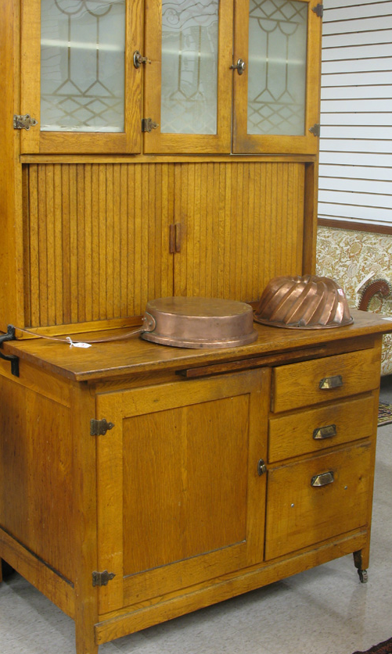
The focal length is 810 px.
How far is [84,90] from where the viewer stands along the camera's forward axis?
2.49 meters

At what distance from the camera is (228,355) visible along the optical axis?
2453 mm

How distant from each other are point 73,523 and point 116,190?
1052mm

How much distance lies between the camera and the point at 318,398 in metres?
2.77

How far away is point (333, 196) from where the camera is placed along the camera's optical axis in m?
6.24

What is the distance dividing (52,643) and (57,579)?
27 cm

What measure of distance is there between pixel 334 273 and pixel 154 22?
3569mm

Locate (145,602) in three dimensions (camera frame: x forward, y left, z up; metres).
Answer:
(2.45, 0.15, -0.82)

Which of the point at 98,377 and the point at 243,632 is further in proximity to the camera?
the point at 243,632

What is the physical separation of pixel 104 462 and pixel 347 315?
3.51ft

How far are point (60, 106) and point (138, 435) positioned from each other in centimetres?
102

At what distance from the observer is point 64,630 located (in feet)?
8.76

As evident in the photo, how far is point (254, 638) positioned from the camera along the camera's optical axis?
2654 mm

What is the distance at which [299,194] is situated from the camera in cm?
312

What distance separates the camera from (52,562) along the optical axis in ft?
8.20

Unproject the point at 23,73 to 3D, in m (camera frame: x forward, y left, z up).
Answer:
(2.34, 0.50, 0.74)

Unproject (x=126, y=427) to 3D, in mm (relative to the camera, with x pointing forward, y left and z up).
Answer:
(2328, 199, -286)

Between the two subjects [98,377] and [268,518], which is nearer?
[98,377]

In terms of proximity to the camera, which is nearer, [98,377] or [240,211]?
[98,377]

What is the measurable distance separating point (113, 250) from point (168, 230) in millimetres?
229

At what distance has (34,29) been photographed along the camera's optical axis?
91.9 inches
